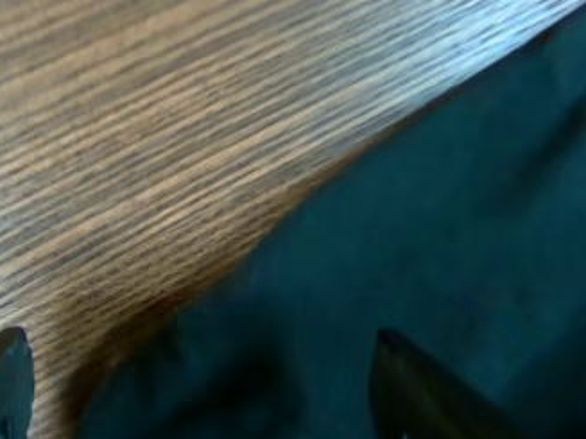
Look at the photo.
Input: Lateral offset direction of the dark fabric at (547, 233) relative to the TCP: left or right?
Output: right
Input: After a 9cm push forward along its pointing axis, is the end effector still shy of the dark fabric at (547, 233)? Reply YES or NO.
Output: NO
